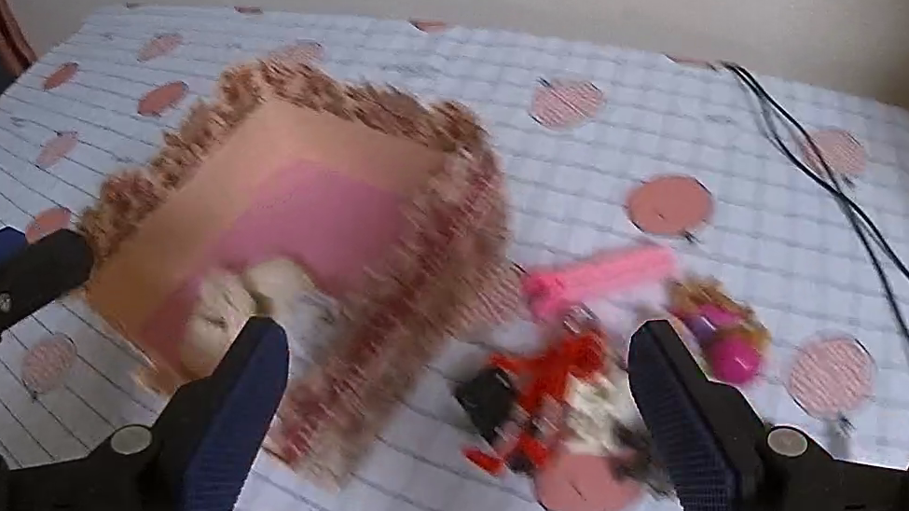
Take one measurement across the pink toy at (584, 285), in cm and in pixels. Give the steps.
True size ≈ 10.8 cm
Edge pixels: (526, 300), (675, 263)
Size in the image = √((675 - 526)² + (300 - 263)²) = 154 px
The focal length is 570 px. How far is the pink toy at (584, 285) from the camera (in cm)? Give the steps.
Depth = focal length × true size / size in the image = 570 × 10.8 / 154 = 40.0 cm
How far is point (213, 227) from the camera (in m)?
0.46
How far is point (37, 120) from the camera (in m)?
0.67
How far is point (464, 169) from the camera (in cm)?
33.4
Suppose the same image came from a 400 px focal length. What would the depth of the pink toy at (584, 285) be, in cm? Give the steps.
Depth = focal length × true size / size in the image = 400 × 10.8 / 154 = 28.1 cm
